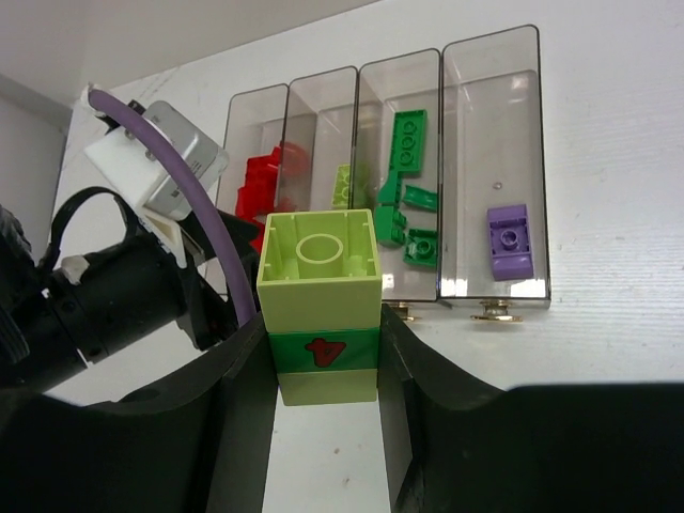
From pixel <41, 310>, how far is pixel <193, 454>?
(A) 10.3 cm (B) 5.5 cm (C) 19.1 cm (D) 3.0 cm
(C)
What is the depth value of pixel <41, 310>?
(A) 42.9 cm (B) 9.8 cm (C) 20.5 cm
(C)
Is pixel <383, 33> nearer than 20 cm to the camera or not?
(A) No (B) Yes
(A)
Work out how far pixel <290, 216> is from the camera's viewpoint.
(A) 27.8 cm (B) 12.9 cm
(B)
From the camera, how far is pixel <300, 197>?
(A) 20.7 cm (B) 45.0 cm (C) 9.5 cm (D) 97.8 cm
(B)
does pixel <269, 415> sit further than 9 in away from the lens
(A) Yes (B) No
(B)
